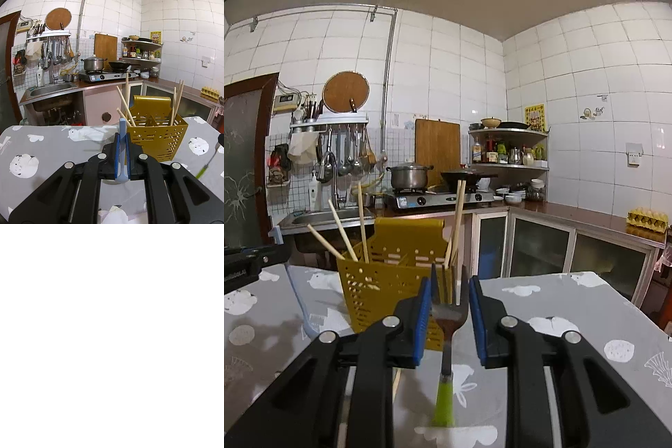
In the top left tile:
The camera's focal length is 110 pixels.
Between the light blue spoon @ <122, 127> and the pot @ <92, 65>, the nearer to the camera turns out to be the light blue spoon.
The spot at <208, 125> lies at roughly 40.4 cm from the camera.
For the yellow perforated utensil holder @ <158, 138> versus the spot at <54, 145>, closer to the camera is the yellow perforated utensil holder @ <158, 138>.
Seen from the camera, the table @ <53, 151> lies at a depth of 28.0 cm.
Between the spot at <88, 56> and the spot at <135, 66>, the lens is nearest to the spot at <88, 56>.
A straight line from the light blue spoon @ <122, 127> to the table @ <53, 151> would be 27.6 cm long.
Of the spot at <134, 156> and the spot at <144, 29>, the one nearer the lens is the spot at <134, 156>.
